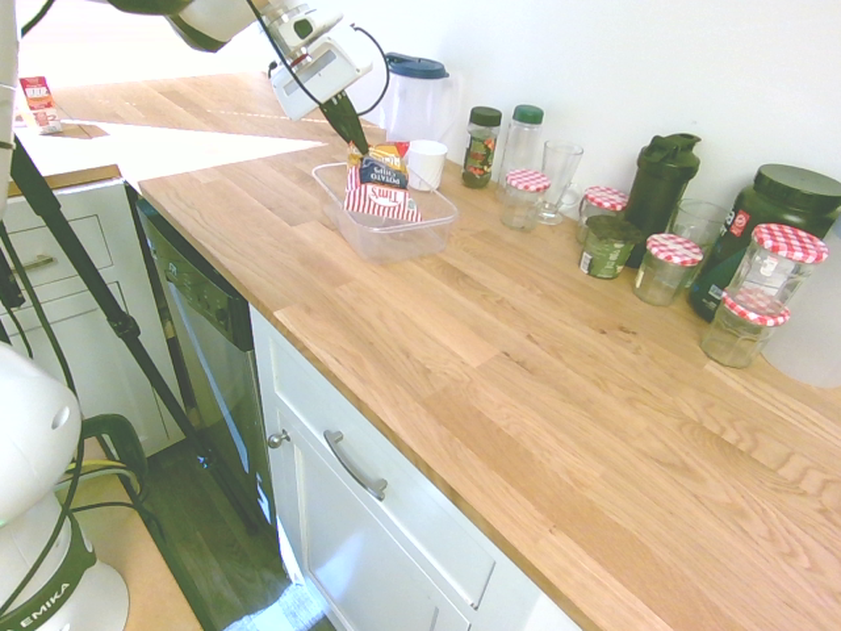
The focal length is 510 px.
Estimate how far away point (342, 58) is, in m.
0.730
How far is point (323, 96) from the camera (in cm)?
79.4
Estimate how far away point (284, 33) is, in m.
0.730
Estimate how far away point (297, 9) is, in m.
0.724
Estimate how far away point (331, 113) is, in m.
0.816
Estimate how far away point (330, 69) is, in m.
0.753
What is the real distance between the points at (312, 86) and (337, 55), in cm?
7.9
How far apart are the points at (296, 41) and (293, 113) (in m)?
0.137
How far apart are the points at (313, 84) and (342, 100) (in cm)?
5.1
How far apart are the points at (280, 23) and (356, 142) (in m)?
0.194
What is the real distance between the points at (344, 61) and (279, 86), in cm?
15.7
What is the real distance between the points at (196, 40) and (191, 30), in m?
0.015
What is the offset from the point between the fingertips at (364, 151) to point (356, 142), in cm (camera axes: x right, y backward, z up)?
-1.1, 1.8, 0.9
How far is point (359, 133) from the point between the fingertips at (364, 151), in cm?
3.2
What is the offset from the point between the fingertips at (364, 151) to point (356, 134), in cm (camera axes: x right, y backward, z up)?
-1.0, 2.5, 1.9
